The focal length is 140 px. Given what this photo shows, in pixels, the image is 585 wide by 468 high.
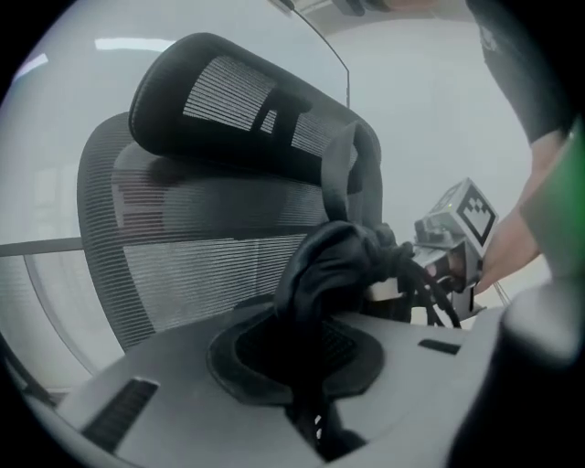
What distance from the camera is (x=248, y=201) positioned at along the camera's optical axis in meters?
0.201

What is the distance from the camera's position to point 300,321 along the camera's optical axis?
82 mm

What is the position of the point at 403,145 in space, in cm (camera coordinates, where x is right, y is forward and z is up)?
(55.1, 50.3, 43.7)

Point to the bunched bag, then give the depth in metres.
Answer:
(338, 266), 0.092 metres

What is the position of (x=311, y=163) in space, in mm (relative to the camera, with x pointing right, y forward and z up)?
(35, 234, 129)

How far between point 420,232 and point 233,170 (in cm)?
29.2

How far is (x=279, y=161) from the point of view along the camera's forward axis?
0.206 meters

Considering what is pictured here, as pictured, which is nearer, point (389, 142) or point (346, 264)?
point (346, 264)

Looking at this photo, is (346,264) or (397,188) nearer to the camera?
(346,264)

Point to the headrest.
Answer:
(228,100)

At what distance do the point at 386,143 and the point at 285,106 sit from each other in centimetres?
68.9

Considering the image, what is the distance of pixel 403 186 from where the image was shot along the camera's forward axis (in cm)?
53.0

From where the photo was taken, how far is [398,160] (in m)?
0.529

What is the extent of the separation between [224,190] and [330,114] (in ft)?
0.737

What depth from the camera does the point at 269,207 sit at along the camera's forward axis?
0.221 metres

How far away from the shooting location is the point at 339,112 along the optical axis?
198 millimetres

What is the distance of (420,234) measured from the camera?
162mm

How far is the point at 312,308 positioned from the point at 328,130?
28.1 cm
